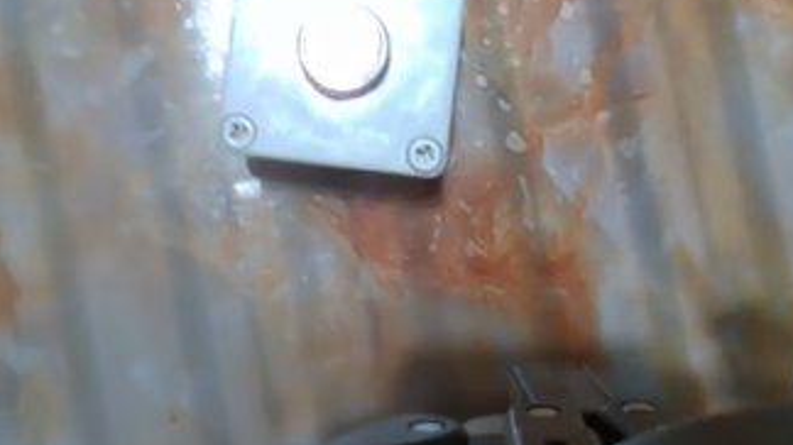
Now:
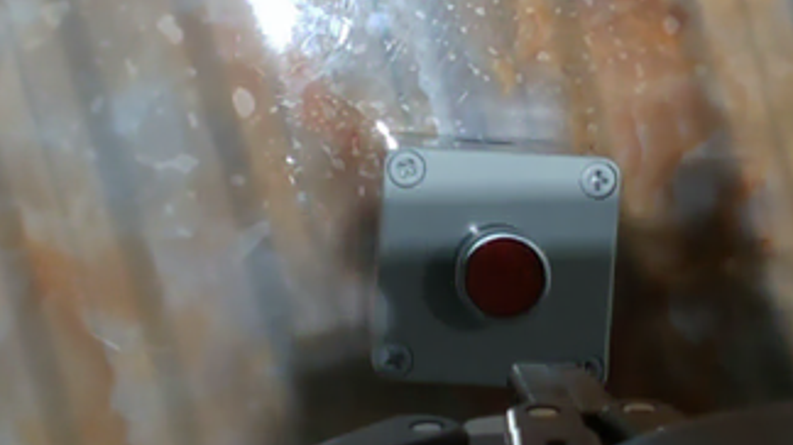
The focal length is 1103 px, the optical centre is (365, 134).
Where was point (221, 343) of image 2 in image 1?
[99, 163]
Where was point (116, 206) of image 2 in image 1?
[6, 21]
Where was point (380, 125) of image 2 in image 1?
out of view
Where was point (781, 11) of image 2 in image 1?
out of view
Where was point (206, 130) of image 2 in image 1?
out of view
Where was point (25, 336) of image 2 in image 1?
out of view
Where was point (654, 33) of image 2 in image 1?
out of view
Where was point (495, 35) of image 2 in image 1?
out of view
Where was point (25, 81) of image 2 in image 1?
out of view
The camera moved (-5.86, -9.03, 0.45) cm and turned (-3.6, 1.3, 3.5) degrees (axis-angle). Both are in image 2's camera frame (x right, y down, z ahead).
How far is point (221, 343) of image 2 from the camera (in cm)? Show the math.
In image 1: (99, 163)
Lens distortion: small
With the camera's turn undone = (99, 163) rotated by (3.6, -1.3, -3.5) degrees = (73, 111)
Parallax in y = 111 - 343 = -232 px
Pixels from centre = 111 - 134 = -23 px
Depth = (focal length × move down - pixels from centre × move ahead) / parallax = (1103 × (-9.03) - (-23) × 0.45) / (-232) = (-9960.09 - (-10.35)) / (-232) = -9949.74 / (-232) = 42.9 cm
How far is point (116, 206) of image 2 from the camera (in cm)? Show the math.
In image 1: (6, 21)
Lens distortion: small
With the camera's turn undone = (6, 21) rotated by (3.6, -1.3, -3.5) degrees = (-33, -27)
Parallax in y = -27 - 206 = -233 px
Pixels from centre = -27 - 134 = -161 px
Depth = (focal length × move down - pixels from centre × move ahead) / parallax = (1103 × (-9.03) - (-161) × 0.45) / (-233) = (-9960.09 - (-72.45)) / (-233) = -9887.64 / (-233) = 42.4 cm
